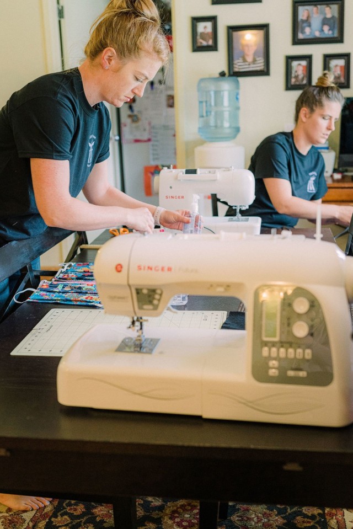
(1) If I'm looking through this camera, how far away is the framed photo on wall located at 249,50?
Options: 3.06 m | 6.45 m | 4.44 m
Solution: 4.44 m
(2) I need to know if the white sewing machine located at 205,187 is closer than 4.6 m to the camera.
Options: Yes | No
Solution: Yes
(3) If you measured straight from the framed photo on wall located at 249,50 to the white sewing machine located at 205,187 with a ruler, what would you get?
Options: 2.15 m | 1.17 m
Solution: 2.15 m
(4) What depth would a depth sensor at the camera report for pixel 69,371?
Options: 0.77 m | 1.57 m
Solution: 1.57 m
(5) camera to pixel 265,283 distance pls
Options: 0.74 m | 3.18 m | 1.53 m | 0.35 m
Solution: 1.53 m
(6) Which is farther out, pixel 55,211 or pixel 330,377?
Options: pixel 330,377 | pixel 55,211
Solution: pixel 55,211
